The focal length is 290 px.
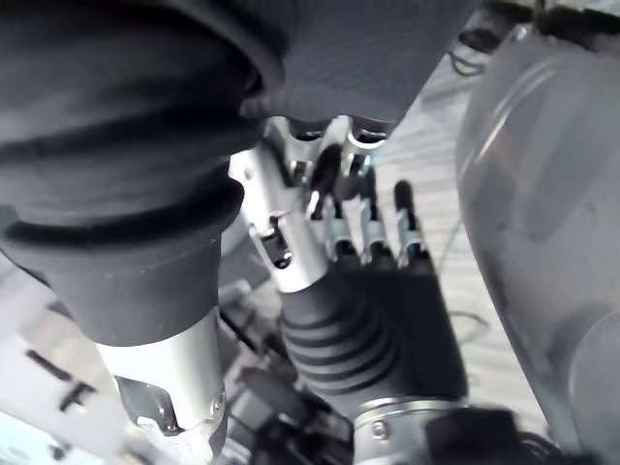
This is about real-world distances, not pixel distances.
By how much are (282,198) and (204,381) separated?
0.090 m

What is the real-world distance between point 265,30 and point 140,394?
3.25 inches

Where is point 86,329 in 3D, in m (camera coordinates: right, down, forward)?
(-0.048, 0.019, 0.065)

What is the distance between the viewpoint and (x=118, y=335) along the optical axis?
0.065 meters

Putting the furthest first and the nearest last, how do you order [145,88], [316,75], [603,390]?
[603,390] > [316,75] > [145,88]

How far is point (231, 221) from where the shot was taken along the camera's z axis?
0.215 feet

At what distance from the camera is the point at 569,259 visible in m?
0.131

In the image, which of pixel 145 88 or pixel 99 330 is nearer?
pixel 145 88

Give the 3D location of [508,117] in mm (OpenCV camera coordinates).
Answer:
(127, -77, 178)

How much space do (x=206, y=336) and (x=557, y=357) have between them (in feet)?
0.507

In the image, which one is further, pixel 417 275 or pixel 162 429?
pixel 417 275

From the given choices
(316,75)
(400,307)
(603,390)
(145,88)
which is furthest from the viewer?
(400,307)

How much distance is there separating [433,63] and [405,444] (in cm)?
13.8

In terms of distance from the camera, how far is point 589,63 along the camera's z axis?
0.485 feet

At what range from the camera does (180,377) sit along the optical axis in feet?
0.240

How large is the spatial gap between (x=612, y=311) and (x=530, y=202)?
0.066m

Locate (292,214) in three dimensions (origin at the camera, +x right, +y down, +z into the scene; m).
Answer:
(-0.005, -0.015, 0.148)

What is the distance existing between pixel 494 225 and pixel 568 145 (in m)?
0.053

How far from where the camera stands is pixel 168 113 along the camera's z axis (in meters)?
0.043

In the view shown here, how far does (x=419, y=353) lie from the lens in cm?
15.6

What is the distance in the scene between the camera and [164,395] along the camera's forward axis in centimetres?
7.4

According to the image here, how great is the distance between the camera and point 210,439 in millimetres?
87
